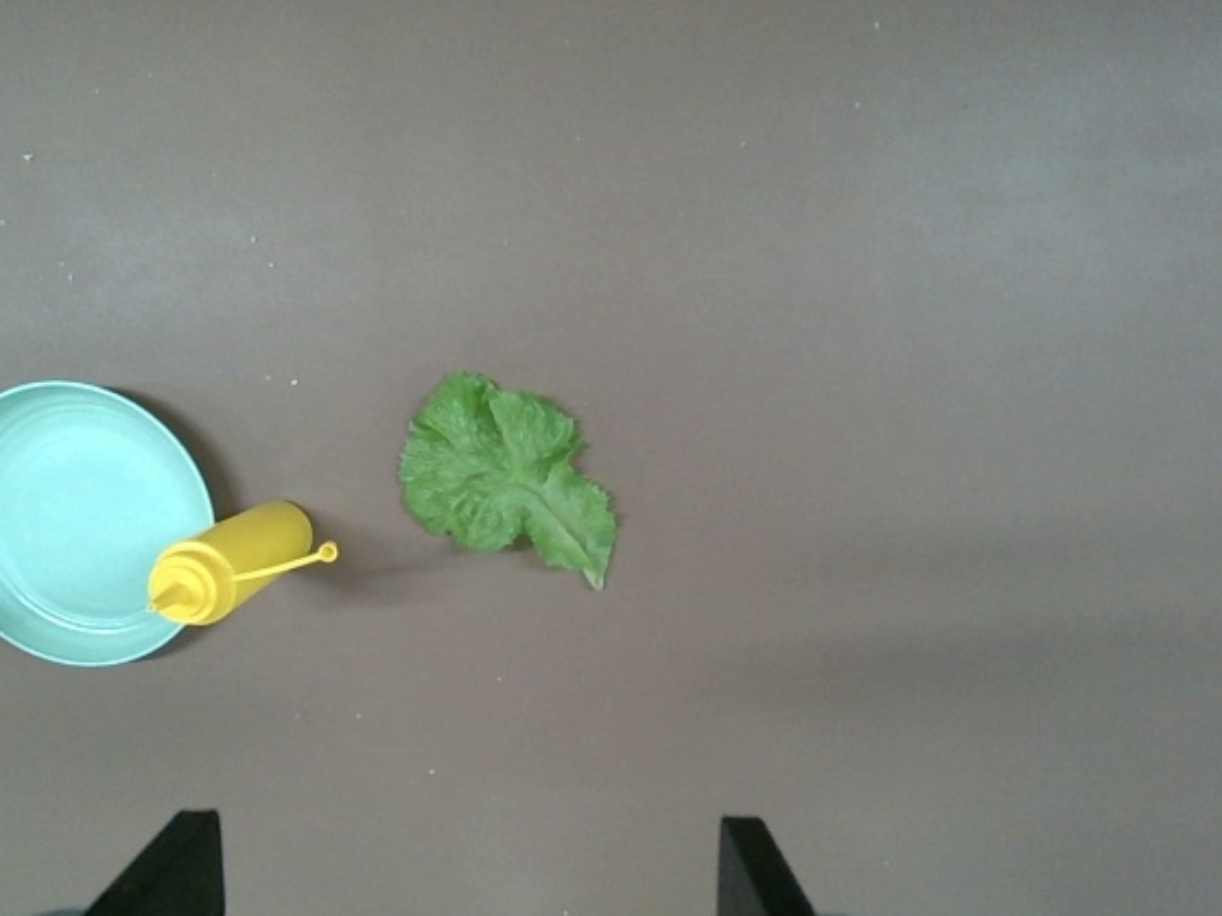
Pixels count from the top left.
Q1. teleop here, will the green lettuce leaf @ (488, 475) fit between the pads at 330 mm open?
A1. Yep

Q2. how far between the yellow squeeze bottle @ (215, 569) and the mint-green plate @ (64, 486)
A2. Around 221 mm

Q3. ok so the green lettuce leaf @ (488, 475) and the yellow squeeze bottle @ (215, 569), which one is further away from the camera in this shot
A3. The green lettuce leaf

